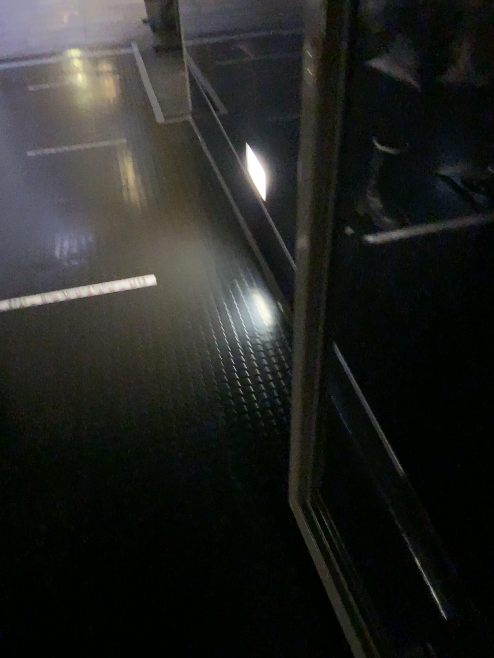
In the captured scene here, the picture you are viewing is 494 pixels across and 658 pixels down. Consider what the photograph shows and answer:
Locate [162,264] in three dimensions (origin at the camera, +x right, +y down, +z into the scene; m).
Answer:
(-0.34, -0.23, 2.20)

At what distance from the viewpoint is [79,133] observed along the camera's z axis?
3.48 meters

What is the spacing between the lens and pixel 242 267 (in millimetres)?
2166

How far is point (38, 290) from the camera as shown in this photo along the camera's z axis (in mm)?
2082

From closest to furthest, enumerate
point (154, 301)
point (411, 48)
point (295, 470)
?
1. point (411, 48)
2. point (295, 470)
3. point (154, 301)

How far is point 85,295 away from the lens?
2045 mm

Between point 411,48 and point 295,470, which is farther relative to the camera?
point 295,470

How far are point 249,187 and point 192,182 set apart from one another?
76cm

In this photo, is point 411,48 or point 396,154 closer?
point 411,48

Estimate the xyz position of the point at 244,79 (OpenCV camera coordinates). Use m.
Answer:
(-0.01, -0.96, 2.16)

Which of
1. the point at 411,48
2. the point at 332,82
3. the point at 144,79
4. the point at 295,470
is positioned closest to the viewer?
the point at 411,48

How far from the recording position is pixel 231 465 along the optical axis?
1420 millimetres

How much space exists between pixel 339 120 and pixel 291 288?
1.16 m

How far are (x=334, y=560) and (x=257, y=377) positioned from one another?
683 millimetres

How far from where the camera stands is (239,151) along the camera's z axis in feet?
7.59

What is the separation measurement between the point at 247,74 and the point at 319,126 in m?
1.65

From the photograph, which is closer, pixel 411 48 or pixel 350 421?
pixel 411 48

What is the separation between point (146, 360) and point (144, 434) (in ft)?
1.01

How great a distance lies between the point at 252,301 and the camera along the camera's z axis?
6.53 feet

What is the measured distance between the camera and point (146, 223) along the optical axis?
2510 mm

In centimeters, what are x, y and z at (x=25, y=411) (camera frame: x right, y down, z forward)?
(-65, 26, 161)

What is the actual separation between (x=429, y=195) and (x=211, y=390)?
1064 millimetres

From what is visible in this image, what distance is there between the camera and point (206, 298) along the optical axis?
6.59ft
